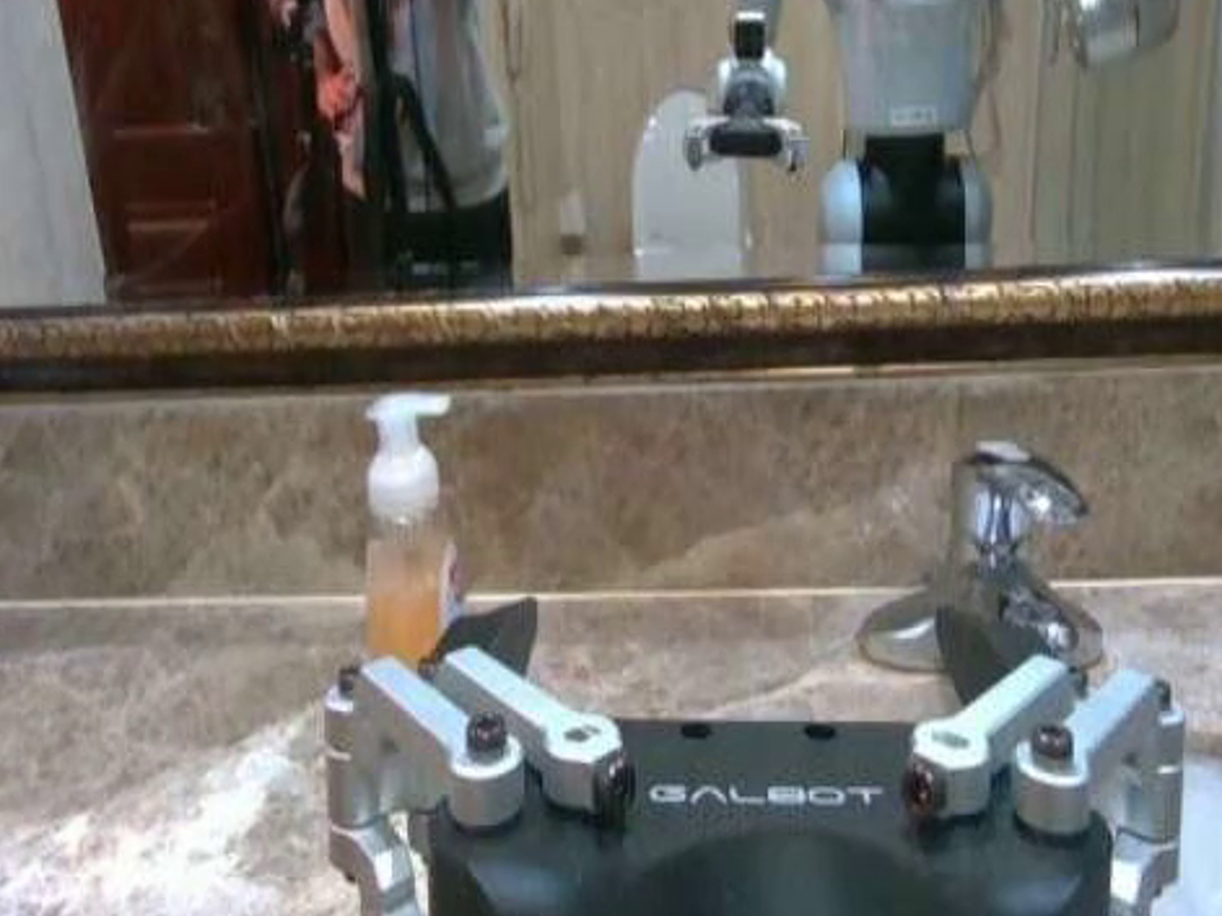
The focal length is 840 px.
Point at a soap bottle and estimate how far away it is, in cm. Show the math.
Pixel: (406, 522)
Edge pixels: (372, 530), (444, 530)
Apparent span = 444 - 372 = 72 px
True span ~ 3.7 cm
Distance = focal length * true span / apparent span = 840 * 3.7 / 72 = 43.2 cm
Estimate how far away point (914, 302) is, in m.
0.49
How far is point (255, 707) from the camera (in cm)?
46.9
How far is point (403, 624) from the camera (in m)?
0.43
